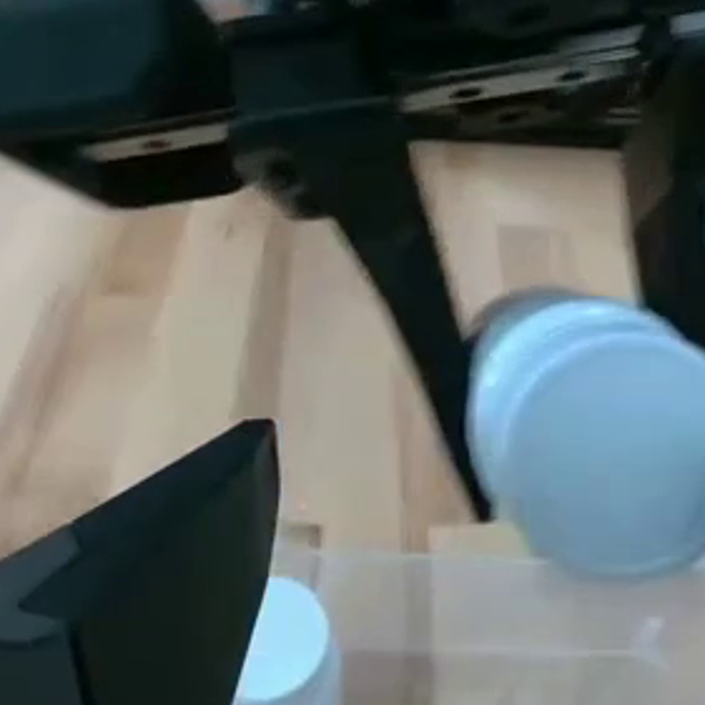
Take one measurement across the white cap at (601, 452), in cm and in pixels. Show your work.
True span ≈ 3.8 cm
Opposite edges: (587, 573), (619, 304)
Span in the image = √((619 - 587)² + (573 - 304)²) = 271 px
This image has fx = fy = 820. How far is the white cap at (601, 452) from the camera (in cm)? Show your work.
Depth = focal length × true span / span in the image = 820 × 3.8 / 271 = 11.5 cm
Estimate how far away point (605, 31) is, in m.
0.15
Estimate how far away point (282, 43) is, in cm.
13.9
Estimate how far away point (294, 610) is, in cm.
23.3
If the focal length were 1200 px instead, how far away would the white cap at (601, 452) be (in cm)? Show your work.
Depth = focal length × true span / span in the image = 1200 × 3.8 / 271 = 16.8 cm
